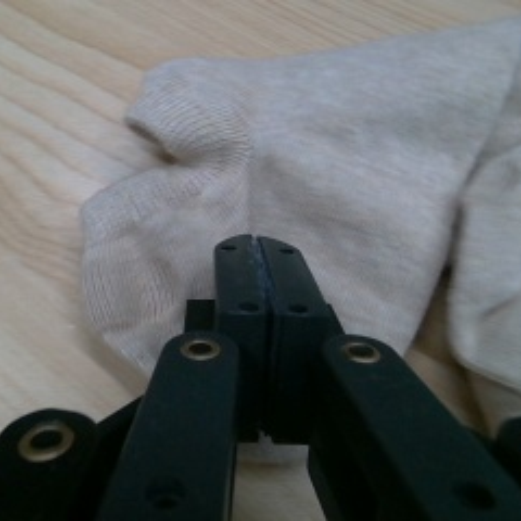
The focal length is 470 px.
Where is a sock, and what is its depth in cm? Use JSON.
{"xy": [324, 144], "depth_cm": 11.0}
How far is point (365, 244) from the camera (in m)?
0.099
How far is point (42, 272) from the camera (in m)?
0.113
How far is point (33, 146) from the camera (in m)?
0.130
